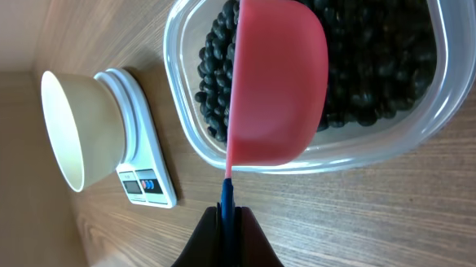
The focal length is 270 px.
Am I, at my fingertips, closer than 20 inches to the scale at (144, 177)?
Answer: yes
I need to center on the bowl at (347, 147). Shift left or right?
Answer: right
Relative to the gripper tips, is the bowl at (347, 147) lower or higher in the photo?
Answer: higher
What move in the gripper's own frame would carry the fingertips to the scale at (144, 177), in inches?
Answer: left by 5.0 inches, then down by 6.5 inches, then forward by 9.8 inches
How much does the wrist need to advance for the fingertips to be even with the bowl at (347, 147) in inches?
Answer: 1.1 inches
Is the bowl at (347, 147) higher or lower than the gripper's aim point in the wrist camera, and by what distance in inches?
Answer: up by 0.6 inches
